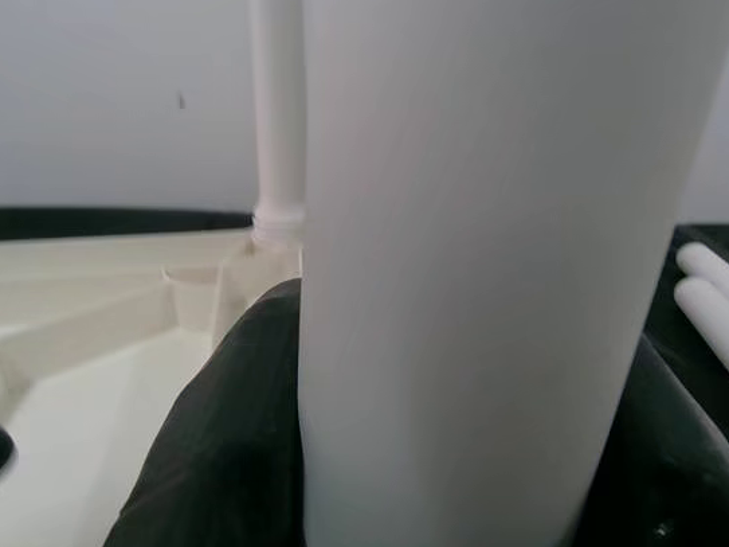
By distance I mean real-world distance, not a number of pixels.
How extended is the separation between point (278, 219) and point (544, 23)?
32.2 cm

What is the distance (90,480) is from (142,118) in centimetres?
33.9

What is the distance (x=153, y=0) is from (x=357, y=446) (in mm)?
474

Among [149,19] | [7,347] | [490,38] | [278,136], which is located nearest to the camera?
[490,38]

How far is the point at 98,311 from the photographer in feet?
1.015

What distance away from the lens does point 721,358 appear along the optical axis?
0.283 metres

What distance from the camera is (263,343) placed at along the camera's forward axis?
2.69 inches

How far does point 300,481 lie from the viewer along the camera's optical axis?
6.4 cm

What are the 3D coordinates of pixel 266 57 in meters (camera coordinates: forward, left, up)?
(0.329, 0.061, 0.133)

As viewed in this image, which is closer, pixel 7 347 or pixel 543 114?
pixel 543 114

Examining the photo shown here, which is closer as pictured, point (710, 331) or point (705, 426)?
point (705, 426)

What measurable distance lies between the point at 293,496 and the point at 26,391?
278mm

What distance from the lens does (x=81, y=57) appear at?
1.489ft

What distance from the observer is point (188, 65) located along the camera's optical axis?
1.475 ft

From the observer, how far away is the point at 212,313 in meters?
0.326

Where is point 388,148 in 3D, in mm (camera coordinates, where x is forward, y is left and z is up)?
(55, -2, 13)

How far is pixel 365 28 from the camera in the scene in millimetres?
53

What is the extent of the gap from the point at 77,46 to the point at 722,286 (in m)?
0.518

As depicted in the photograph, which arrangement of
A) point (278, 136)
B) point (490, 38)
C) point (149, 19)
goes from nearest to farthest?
1. point (490, 38)
2. point (278, 136)
3. point (149, 19)

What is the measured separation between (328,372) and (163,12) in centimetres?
46.6

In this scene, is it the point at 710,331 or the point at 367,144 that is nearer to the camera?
the point at 367,144

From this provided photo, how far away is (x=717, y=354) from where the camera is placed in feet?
0.943

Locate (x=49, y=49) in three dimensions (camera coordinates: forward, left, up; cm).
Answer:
(45.3, 26.8, 19.0)
